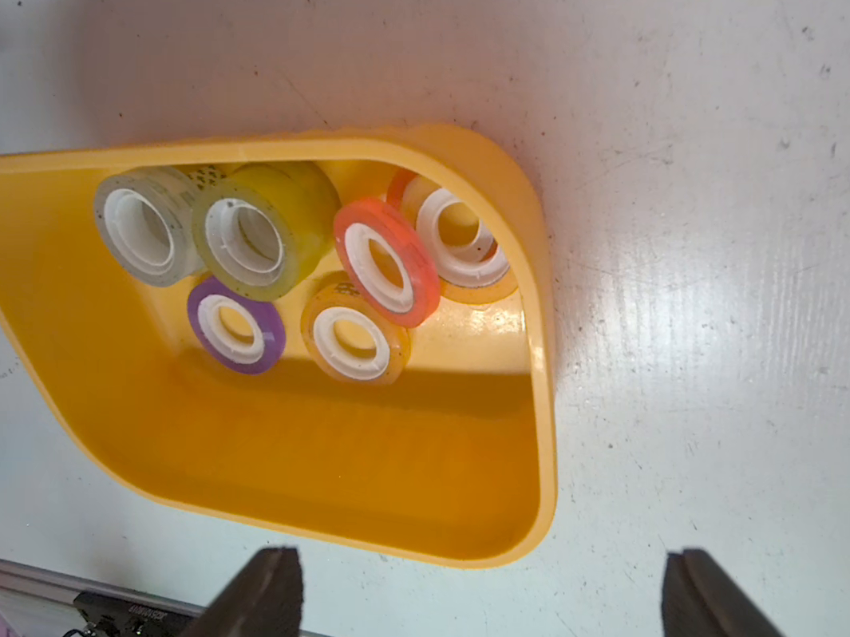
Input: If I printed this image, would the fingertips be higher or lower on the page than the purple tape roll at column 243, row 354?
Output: The fingertips are lower in the image.
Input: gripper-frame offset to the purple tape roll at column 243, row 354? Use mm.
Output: The gripper should go 139 mm left, 76 mm down and 179 mm forward.
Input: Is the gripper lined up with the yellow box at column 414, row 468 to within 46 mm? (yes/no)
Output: no
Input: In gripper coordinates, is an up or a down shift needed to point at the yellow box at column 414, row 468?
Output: In the tool frame, the vertical direction toward the yellow box at column 414, row 468 is down.
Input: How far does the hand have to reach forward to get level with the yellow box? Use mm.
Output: Around 129 mm to go.
